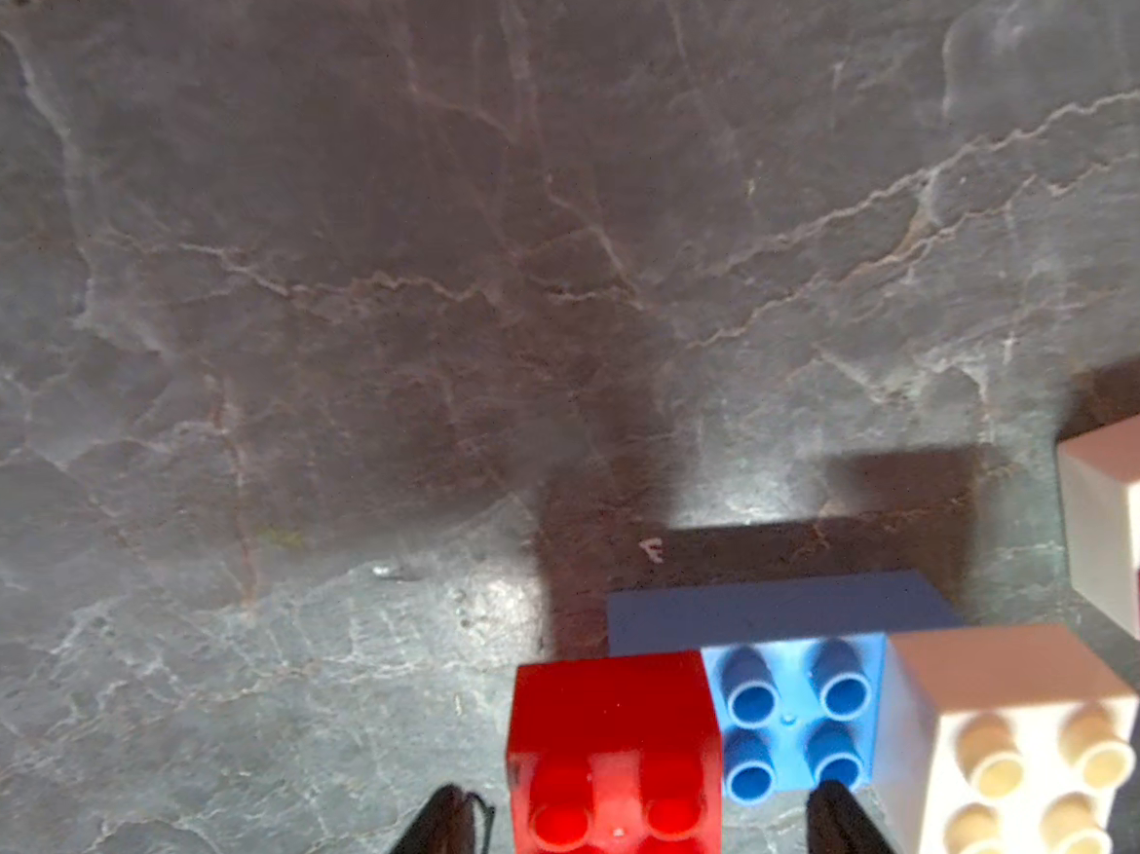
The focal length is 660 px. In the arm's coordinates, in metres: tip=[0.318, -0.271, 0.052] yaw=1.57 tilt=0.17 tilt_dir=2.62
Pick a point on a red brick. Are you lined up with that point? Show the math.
Red brick: pixel (616, 789)
Spot straight below the gripper: (641, 819)
Offset right in the image ≈ -0.004 m
Offset up in the image ≈ 0.005 m
Image right, in the arm's axes = (cos(yaw), sin(yaw)) = (cos(1.57), sin(1.57)) = (0.001, 1.000)
Image up, in the arm's axes = (-sin(yaw), cos(yaw)) = (-1.000, 0.001)
Move = offset right · image right + offset up · image up = -0.004 · (0.001, 1.000) + 0.005 · (-1.000, 0.001) = (-0.005, -0.004) m
Target = tip + move = (0.318, -0.271) + (-0.005, -0.004) = (0.313, -0.275) m
Distance to move = √((-0.005)² + (-0.004)²) = 0.006 m
Lined up (within 0.02 m)? 0.006 < 0.02, so yes
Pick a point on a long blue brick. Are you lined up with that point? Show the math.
Long blue brick: pixel (783, 618)
Spot straight below the gripper: (641, 819)
Offset right in the image ≈ 0.028 m
Offset up in the image ≈ 0.012 m
Image right, in the arm's axes = (cos(yaw), sin(yaw)) = (cos(1.57), sin(1.57)) = (0.001, 1.000)
Image up, in the arm's axes = (-sin(yaw), cos(yaw)) = (-1.000, 0.001)
Move = offset right · image right + offset up · image up = 0.028 · (0.001, 1.000) + 0.012 · (-1.000, 0.001) = (-0.012, 0.028) m
Target = tip + move = (0.318, -0.271) + (-0.012, 0.028) = (0.306, -0.243) m
Distance to move = √((-0.012)² + 0.028²) = 0.030 m
Lined up (within 0.02 m)? 0.030 ≥ 0.02, so no
